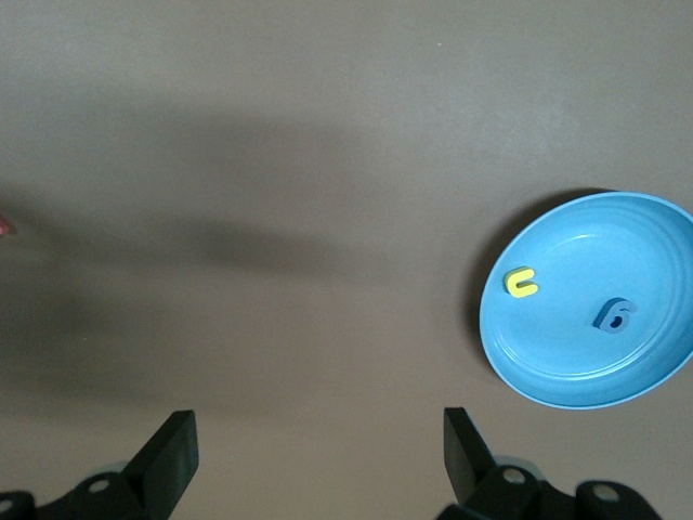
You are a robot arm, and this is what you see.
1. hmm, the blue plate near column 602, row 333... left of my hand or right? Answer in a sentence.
Measured against the claw, the blue plate near column 602, row 333 lies right.
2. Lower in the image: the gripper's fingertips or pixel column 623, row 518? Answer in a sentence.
Pixel column 623, row 518 is lower in the image.
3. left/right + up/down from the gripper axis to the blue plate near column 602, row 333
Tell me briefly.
You'd move 0.241 meters to the right and 0.029 meters down.
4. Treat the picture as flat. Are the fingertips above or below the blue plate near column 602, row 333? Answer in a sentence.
The fingertips appear below the blue plate near column 602, row 333 in the picture.
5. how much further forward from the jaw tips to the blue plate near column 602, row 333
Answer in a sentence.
The forward distance from the fingertips along the approach axis to the blue plate near column 602, row 333 is 0.206 meters.
